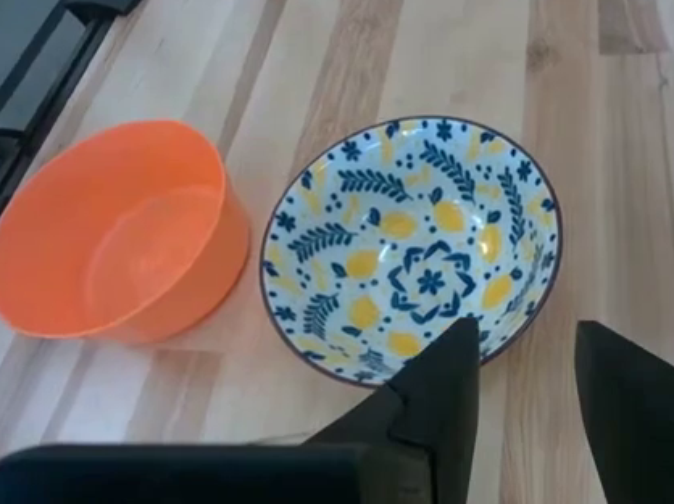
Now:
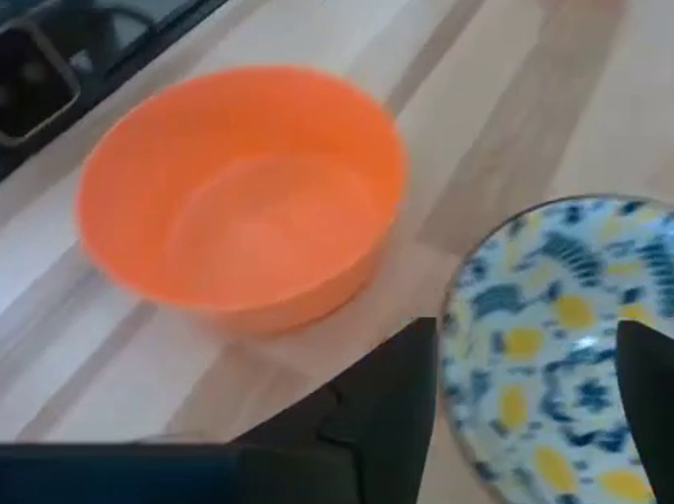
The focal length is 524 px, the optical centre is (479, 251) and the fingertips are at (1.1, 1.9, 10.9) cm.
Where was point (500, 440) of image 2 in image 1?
[355, 339]
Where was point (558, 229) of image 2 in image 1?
[348, 166]
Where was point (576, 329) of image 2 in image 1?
[405, 237]
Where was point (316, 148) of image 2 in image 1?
[179, 181]
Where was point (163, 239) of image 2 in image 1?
[82, 296]
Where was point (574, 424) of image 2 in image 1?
[418, 308]
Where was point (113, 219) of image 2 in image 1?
[27, 296]
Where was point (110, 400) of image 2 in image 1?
[82, 428]
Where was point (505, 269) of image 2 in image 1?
[314, 214]
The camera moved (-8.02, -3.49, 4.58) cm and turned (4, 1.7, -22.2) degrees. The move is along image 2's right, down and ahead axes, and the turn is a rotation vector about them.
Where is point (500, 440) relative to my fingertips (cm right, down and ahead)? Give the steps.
Same point in image 1: (355, 339)
Lens distortion: small
Without the rotation = (355, 339) rotated by (-4, -1.7, 22.2) degrees = (306, 319)
Parallax in x = 306 - 500 = -194 px
Pixels from centre = 306 - 479 = -173 px
Depth = (focal length * move right - pixels from centre * move ahead) / parallax = (524 * (-8.02) - (-173) * 4.58) / (-194) = (-4202.48 - (-792.34)) / (-194) = -3410.14 / (-194) = 17.6 cm
Right of the camera = (x - centre x) * depth / focal length = (500 - 479) * 17.6 / 524 = 0.7 cm
Down from the camera = (y - centre y) * depth / focal length = (440 - 251) * 17.6 / 524 = 6.3 cm
From the fingertips = (right, down, depth) - fingertips = (0.7, 6.3, 17.6) - (1.1, 1.9, 10.9) = (-0.4, 4.4, 6.7) cm
Would closing now pinch that exact spot? no
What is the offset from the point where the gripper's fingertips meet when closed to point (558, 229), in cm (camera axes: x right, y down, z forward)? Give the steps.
Same point in image 1: (348, 166)
Lens distortion: small
Without the rotation = (348, 166) rotated by (-4, -1.7, 22.2) degrees = (368, 156)
Parallax in x = 368 - 558 = -190 px
Pixels from centre = 368 - 479 = -111 px
Depth = (focal length * move right - pixels from centre * move ahead) / parallax = (524 * (-8.02) - (-111) * 4.58) / (-190) = (-4202.48 - (-508.38)) / (-190) = -3694.1 / (-190) = 19.4 cm
Right of the camera = (x - centre x) * depth / focal length = (558 - 479) * 19.4 / 524 = 2.9 cm
Down from the camera = (y - centre y) * depth / focal length = (229 - 251) * 19.4 / 524 = -0.8 cm
From the fingertips = (right, down, depth) - fingertips = (2.9, -0.8, 19.4) - (1.1, 1.9, 10.9) = (1.8, -2.7, 8.5) cm
Would closing now pinch that exact spot? no
